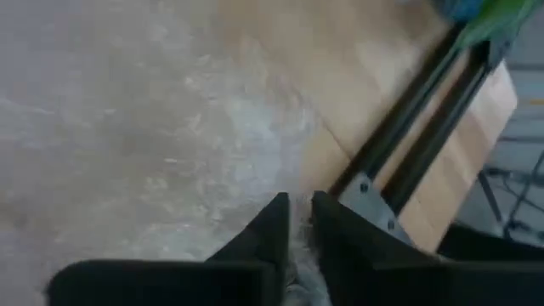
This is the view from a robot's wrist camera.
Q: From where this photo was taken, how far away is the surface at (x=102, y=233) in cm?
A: 17.5
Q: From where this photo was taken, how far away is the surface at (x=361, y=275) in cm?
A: 6.1
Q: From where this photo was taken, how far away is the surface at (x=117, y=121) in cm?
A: 17.4
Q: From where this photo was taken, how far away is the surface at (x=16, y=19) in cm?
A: 14.8
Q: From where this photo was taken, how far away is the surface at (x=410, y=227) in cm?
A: 31.2
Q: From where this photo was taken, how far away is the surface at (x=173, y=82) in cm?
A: 18.9
